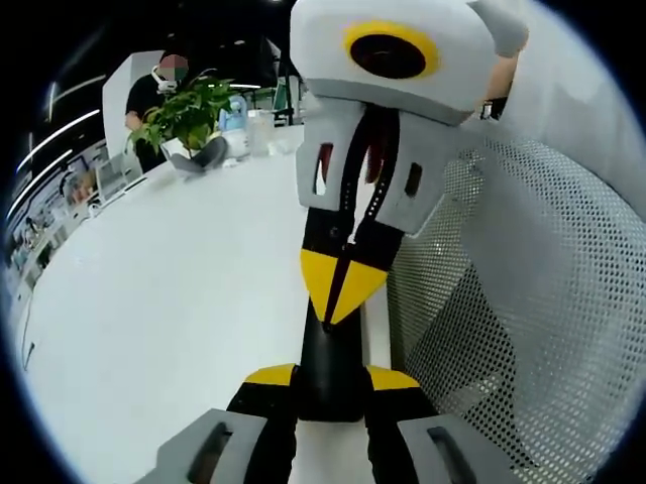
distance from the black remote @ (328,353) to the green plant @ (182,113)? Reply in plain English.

The black remote @ (328,353) and the green plant @ (182,113) sit about 653 millimeters from each other.

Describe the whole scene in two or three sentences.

A gripper with yellow-tipped fingers holds a long black object over a white table, with another white device with yellow-tipped fingers reaching toward it. A grey mesh basket is on the right, and a leafy green plant stands at the far end of the table. A person in dark clothing is in the background of a brightly lit indoor space.

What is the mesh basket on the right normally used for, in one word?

Storage

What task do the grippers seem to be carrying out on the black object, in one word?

Grasping

